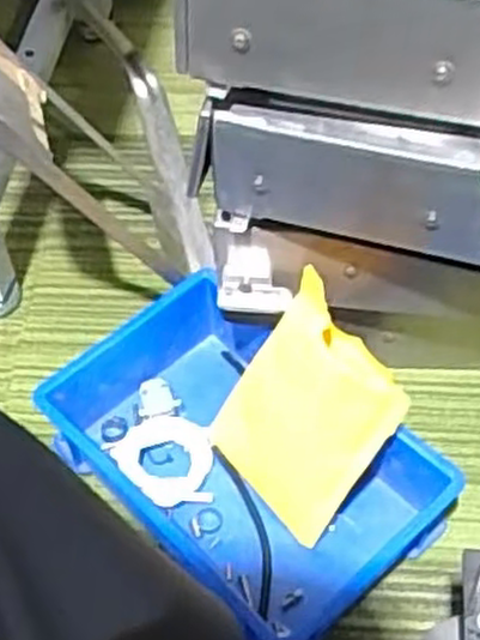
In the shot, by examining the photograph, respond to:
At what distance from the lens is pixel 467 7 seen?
0.51 m

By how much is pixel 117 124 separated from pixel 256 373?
0.45 meters

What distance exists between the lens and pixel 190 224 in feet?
3.34

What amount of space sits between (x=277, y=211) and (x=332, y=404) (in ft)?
0.50

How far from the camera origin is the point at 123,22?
4.316 feet

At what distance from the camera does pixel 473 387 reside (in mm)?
846

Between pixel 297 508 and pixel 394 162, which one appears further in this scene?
pixel 297 508

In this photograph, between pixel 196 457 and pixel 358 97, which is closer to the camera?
pixel 358 97

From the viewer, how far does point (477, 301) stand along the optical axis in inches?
28.62

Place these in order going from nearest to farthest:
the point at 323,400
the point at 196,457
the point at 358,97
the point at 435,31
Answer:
the point at 435,31 < the point at 358,97 < the point at 323,400 < the point at 196,457

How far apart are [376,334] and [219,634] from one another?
1.150 ft

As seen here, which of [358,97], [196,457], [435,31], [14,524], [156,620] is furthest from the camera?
[196,457]

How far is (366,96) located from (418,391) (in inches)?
13.67

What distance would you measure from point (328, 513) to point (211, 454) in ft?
0.39

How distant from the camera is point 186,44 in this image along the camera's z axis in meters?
0.58

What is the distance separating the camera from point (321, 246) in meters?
0.70

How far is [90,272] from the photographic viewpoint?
0.96m

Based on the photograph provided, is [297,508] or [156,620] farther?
[297,508]

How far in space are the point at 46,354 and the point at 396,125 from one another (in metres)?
0.44

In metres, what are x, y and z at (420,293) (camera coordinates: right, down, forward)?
(0.144, -0.020, 0.731)

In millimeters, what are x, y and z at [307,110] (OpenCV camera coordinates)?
(43, -134, 602)

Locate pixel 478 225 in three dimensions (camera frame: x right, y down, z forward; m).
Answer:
(0.158, -0.061, 0.614)

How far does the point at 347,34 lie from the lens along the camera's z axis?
542 millimetres
